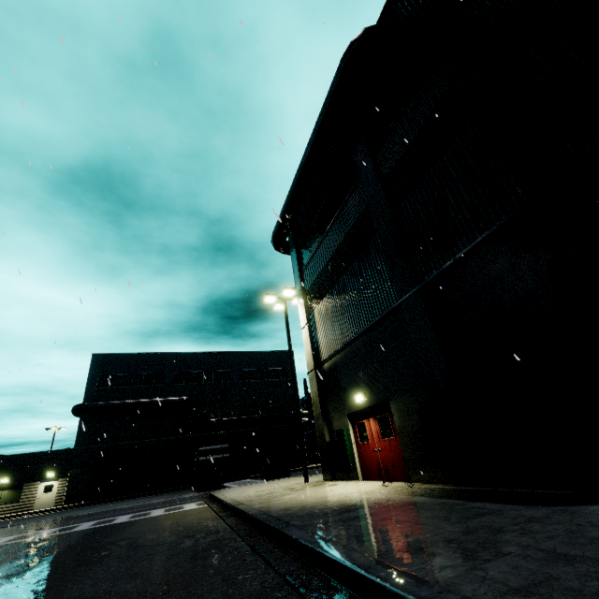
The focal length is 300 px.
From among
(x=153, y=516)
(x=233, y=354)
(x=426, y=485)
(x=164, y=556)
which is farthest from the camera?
(x=233, y=354)

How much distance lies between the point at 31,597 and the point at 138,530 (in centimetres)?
565

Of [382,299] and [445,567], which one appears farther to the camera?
[382,299]

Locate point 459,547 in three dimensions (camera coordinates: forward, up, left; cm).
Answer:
(329, -272, -175)

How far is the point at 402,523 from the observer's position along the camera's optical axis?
15.0ft

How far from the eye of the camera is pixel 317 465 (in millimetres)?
33344

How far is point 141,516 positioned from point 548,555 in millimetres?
15676

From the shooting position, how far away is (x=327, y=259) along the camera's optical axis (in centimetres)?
1478

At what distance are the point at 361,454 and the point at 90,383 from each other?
34191mm

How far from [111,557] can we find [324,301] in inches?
446

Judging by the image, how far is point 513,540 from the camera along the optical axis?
3.25m

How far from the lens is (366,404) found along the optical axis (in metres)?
11.1

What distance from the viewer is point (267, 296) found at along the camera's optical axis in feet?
58.2

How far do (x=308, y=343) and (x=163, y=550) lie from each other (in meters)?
10.6

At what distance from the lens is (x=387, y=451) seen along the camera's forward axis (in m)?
10.0

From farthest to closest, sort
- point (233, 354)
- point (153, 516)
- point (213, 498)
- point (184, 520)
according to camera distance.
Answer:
point (233, 354), point (213, 498), point (153, 516), point (184, 520)

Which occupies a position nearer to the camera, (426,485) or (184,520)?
(426,485)

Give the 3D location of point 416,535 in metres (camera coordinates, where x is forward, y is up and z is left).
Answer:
(3.90, -3.08, -1.52)

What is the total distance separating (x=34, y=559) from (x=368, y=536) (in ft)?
29.1

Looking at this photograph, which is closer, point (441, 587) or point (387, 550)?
point (441, 587)

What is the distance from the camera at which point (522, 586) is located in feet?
7.55

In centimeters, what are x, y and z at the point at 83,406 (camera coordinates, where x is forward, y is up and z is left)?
(3156, -1129, 2273)

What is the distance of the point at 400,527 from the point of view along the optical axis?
439 centimetres
